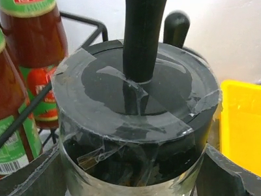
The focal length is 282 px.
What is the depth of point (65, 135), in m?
0.098
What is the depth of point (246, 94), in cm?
49.3
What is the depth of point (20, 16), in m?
0.204
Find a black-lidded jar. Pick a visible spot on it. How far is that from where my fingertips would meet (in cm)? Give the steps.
Where the fingertips would meet: at (132, 150), depth ≈ 14.9 cm
Black-lidded jar: at (136, 152), depth ≈ 8.7 cm
Ahead = object depth − fingertip depth = 8.7 − 14.9 = -6.2 cm
Right of the fingertips ≈ 0.2 cm
Down from the fingertips ≈ -0.7 cm
Straight-line distance = √(ahead² + right² + down²) = √((-6.2)² + 0.2² + (-0.7)²) = 6.2 cm
